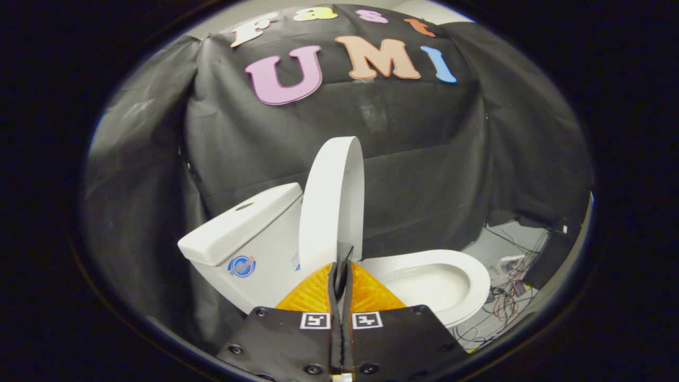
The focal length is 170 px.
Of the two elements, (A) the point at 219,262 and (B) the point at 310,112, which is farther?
(B) the point at 310,112

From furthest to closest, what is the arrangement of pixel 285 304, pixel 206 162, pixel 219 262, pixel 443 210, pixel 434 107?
pixel 443 210 > pixel 434 107 > pixel 206 162 > pixel 219 262 > pixel 285 304

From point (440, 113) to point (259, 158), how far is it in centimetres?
81.8

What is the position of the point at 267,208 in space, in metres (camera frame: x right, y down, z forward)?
(-0.140, 0.023, 0.299)

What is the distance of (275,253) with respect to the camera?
288mm

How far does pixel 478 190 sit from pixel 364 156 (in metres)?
0.71

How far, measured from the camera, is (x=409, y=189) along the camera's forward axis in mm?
709

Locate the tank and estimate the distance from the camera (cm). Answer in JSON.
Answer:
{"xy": [238, 228], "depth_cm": 22.8}

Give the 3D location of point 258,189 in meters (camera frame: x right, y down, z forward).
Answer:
(-0.322, -0.036, 0.603)

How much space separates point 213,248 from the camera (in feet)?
0.57

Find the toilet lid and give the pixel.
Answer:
[331, 201]

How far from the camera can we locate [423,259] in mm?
416

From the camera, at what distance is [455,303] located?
0.25m

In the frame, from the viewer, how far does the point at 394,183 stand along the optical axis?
0.69 metres

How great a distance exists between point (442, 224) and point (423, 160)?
0.39 meters

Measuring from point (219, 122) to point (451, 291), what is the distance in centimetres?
98.8

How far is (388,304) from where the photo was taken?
3.12 inches

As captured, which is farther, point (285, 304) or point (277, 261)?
point (277, 261)

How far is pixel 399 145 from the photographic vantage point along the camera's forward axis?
65.4cm
